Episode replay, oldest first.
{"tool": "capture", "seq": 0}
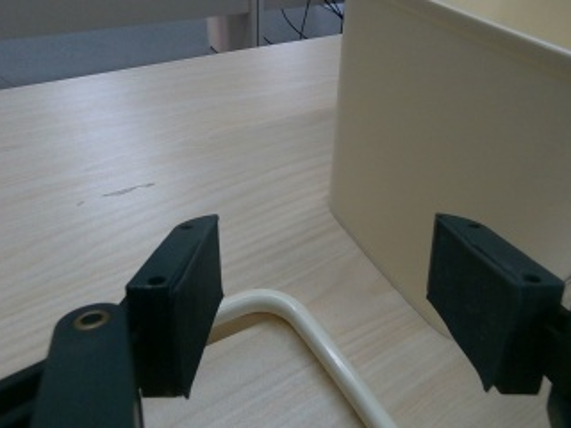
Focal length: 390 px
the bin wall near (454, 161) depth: 6 inches
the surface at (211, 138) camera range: 13 inches
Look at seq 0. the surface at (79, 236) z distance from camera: 9 inches
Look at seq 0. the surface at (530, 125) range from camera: 5 inches
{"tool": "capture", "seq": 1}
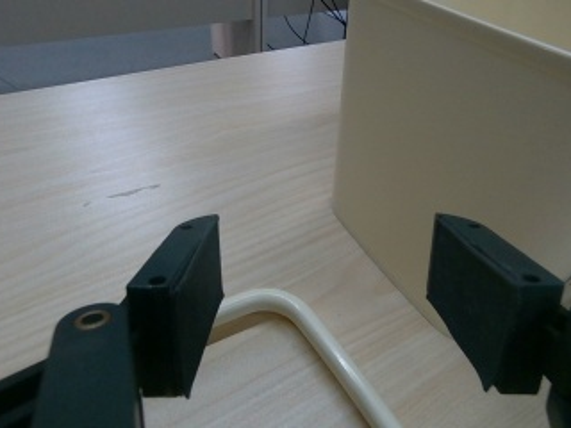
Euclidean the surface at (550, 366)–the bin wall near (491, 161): 4 inches
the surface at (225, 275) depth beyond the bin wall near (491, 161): 3 inches
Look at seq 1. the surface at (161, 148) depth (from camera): 13 inches
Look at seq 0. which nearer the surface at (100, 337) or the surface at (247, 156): the surface at (100, 337)
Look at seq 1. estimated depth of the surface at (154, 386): 3 inches
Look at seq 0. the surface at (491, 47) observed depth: 5 inches
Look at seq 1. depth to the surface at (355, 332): 8 inches
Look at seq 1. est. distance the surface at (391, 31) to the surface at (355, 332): 6 inches
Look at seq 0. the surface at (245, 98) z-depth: 15 inches
